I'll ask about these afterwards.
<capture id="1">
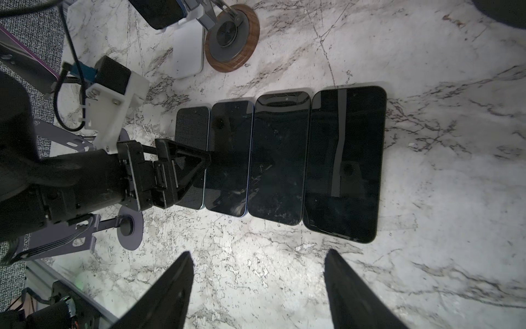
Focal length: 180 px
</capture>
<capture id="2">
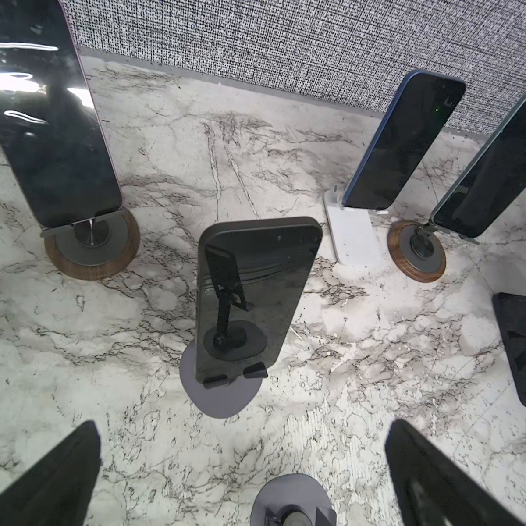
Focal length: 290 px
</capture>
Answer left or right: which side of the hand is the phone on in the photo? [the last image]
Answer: right
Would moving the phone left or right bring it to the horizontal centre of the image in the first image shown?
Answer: left
